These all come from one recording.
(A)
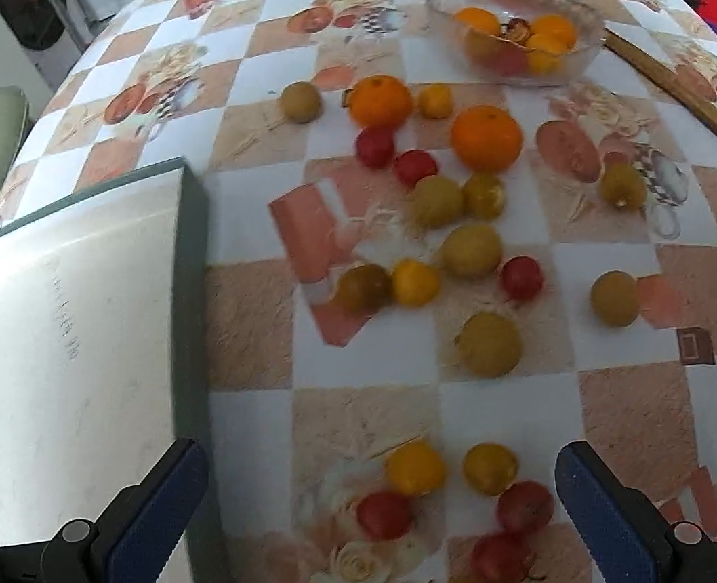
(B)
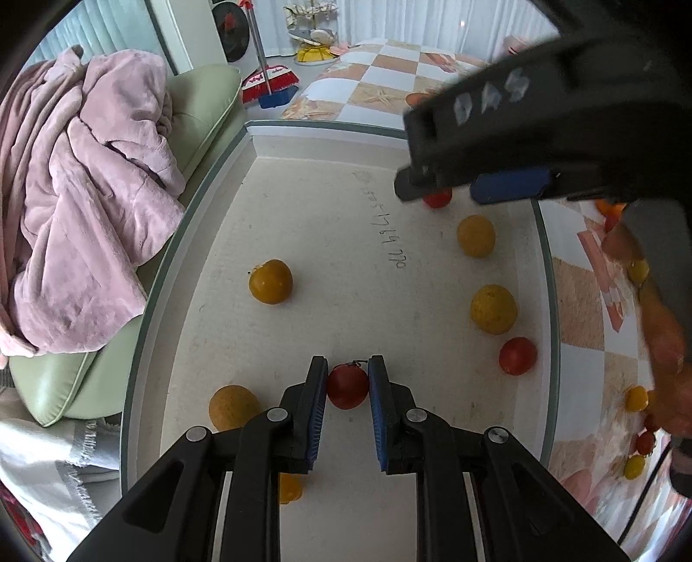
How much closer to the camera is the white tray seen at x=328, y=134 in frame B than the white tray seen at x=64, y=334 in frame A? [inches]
1.5 in
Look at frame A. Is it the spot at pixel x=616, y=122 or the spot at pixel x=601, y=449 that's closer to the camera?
The spot at pixel x=601, y=449
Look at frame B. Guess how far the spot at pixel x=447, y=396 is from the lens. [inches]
Around 4.9 in
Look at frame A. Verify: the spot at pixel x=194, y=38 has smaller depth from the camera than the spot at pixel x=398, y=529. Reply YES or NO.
NO
